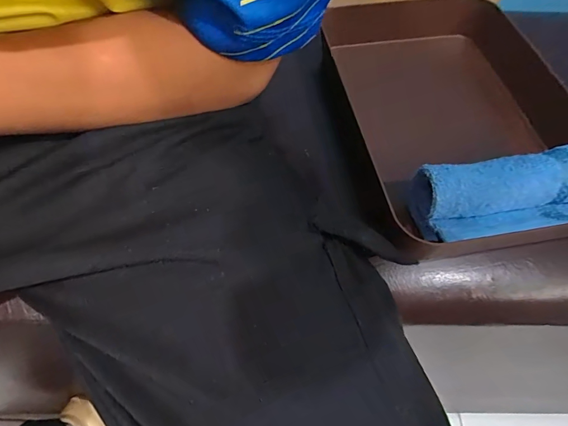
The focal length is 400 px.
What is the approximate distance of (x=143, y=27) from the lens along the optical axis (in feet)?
0.715

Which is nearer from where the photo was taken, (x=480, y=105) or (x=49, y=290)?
(x=49, y=290)

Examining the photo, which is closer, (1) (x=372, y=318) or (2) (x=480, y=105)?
(1) (x=372, y=318)

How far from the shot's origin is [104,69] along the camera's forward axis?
0.715 ft

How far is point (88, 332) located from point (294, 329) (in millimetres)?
118

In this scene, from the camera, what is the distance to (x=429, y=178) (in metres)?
0.291

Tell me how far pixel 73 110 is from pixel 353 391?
8.59 inches

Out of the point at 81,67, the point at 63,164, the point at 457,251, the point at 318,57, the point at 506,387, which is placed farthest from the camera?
the point at 506,387

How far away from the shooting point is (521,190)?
0.296 metres

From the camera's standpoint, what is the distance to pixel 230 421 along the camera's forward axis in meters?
0.197

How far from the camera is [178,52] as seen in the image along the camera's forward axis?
227 millimetres

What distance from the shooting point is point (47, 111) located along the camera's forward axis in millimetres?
220

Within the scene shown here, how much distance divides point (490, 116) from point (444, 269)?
8.24 inches

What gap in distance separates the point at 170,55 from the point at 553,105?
40.1 cm

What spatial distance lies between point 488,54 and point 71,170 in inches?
16.89

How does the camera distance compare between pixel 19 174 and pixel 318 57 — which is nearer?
pixel 19 174

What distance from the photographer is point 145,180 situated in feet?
0.757

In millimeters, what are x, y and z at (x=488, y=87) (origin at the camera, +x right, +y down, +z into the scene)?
(213, -131, 429)

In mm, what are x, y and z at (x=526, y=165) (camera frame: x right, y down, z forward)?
(177, -35, 302)

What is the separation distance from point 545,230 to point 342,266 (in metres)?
0.177

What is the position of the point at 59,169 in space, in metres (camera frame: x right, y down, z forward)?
(-0.134, -0.026, 0.236)

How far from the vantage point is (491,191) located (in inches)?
11.57

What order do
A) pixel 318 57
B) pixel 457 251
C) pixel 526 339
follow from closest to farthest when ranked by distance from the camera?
pixel 457 251 < pixel 526 339 < pixel 318 57
